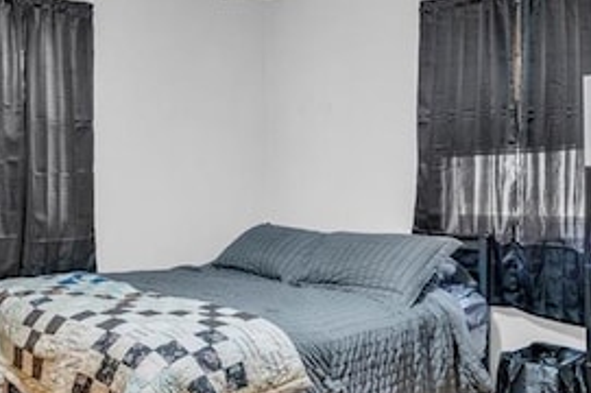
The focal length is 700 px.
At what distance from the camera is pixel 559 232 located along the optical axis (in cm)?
357

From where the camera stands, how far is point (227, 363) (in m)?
2.29

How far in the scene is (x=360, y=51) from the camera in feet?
14.5

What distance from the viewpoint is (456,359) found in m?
3.36

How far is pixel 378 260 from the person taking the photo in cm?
358

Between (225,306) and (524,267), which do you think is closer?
(225,306)

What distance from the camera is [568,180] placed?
3545 mm

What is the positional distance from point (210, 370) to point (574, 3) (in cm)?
248

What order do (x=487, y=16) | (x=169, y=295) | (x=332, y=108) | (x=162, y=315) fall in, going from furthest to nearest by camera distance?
(x=332, y=108), (x=487, y=16), (x=169, y=295), (x=162, y=315)

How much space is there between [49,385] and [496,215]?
242 centimetres

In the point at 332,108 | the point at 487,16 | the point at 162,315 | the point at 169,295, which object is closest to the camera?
the point at 162,315

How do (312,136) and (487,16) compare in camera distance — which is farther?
(312,136)

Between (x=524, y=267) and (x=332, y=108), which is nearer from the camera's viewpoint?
(x=524, y=267)

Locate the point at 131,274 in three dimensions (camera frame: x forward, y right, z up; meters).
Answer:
(3.87, -0.93, -0.44)

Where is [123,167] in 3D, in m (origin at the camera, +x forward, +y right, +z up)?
(4.05, -1.03, 0.17)

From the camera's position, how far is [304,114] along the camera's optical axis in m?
4.71

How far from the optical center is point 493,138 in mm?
3811

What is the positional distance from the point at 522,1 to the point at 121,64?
7.09ft

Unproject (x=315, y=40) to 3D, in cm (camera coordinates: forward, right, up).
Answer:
(466, 10, 101)

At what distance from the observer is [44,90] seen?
3.61 meters

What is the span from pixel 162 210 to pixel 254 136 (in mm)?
952

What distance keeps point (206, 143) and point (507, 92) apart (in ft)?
5.98

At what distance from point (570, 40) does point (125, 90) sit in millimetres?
2337
